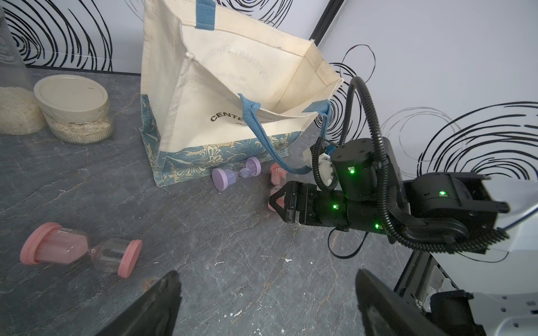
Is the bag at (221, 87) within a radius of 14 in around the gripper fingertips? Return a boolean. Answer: true
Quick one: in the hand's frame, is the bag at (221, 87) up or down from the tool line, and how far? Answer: 2.7 in up
